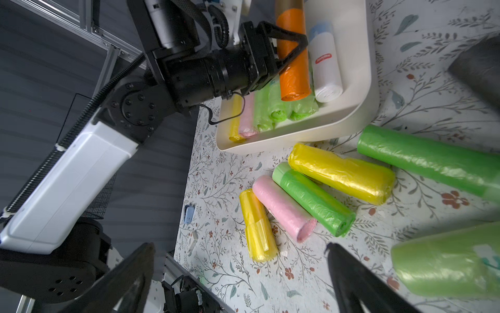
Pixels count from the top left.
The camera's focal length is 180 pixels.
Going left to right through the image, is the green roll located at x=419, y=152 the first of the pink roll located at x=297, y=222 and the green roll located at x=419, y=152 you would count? no
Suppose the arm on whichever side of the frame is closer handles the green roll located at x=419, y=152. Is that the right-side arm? yes
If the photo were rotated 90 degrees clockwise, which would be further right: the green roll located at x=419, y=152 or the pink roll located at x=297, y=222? the green roll
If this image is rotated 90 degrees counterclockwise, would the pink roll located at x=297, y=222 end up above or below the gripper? above
